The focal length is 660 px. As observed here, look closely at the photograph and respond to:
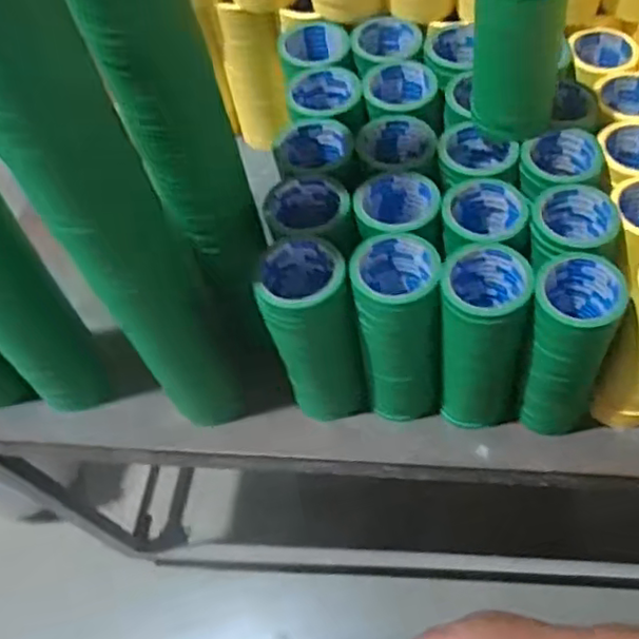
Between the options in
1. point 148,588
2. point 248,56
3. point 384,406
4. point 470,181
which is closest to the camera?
point 470,181

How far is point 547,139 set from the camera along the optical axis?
0.785 metres

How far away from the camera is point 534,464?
0.801m

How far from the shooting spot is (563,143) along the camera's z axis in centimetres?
77.8

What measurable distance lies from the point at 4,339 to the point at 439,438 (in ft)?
1.732

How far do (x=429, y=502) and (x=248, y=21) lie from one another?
37.52 inches

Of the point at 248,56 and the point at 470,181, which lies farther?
the point at 248,56

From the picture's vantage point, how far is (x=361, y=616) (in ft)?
4.342

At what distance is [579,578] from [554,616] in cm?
10.1

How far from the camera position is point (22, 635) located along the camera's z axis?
154.5 centimetres

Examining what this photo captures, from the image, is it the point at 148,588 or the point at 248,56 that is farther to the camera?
the point at 148,588

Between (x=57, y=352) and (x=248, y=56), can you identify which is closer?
(x=57, y=352)

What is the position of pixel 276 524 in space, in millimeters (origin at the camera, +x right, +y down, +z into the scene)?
(-88, 472, 1487)

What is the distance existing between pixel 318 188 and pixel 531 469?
430 millimetres

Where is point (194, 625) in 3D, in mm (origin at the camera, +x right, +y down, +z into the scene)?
(-275, 704, 1495)

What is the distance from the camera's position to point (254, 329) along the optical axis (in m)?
0.811

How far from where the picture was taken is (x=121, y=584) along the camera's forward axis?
1565mm

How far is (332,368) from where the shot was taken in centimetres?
78.9

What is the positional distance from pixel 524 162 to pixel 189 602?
1.247m

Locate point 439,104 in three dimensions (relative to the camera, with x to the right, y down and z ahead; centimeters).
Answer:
(15.9, -26.4, 86.6)

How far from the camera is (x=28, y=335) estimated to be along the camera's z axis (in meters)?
0.862

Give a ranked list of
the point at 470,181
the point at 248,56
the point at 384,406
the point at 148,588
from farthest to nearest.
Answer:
the point at 148,588 → the point at 248,56 → the point at 384,406 → the point at 470,181

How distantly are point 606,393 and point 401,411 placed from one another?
265 mm
